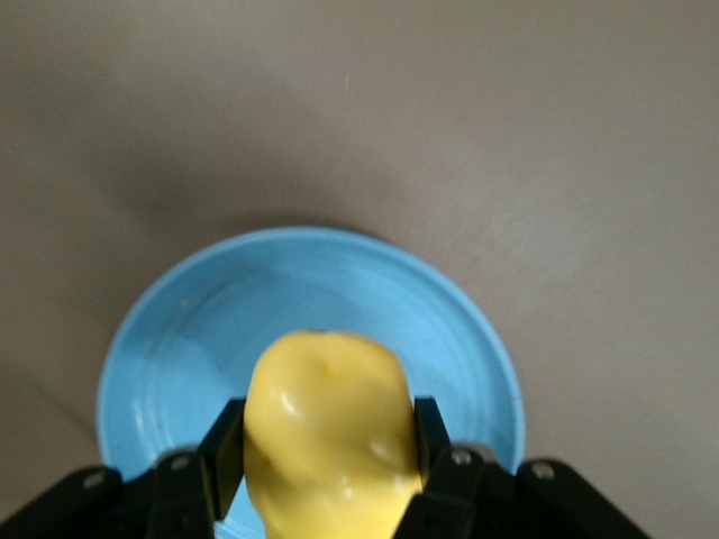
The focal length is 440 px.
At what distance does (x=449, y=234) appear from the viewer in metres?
0.20

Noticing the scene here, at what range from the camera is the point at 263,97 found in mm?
195

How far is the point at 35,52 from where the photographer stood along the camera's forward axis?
19.6 centimetres

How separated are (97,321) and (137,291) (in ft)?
0.09

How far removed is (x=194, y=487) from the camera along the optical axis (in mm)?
104

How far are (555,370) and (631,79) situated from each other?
13.7 centimetres

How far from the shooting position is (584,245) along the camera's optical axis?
0.20 meters

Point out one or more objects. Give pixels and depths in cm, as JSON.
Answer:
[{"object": "potato", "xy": [327, 432], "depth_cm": 12.9}]

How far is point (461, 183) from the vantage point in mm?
199

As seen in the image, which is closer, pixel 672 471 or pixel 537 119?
pixel 537 119

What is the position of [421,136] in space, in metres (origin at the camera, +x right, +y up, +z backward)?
(0.027, 0.061, -0.196)

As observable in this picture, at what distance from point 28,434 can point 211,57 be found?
0.697 ft

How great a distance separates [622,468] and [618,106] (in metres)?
0.18

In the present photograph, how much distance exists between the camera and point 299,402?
5.16 inches

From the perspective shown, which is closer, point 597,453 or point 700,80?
point 700,80

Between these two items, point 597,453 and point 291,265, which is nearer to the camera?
point 291,265

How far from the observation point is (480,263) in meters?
0.20

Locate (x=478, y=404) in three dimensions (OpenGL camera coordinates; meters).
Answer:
(0.054, -0.062, -0.202)
